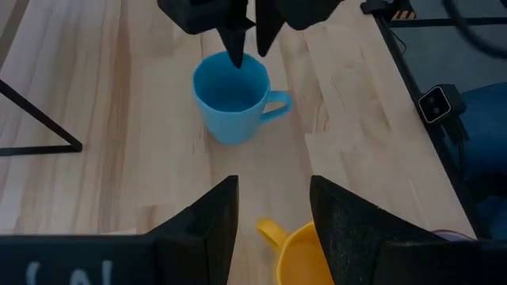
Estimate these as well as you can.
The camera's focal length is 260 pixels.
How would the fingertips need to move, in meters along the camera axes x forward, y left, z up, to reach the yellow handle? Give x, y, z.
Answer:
0.131, -0.006, -0.063
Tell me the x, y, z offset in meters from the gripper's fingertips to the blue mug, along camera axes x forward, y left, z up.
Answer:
0.252, 0.041, 0.091
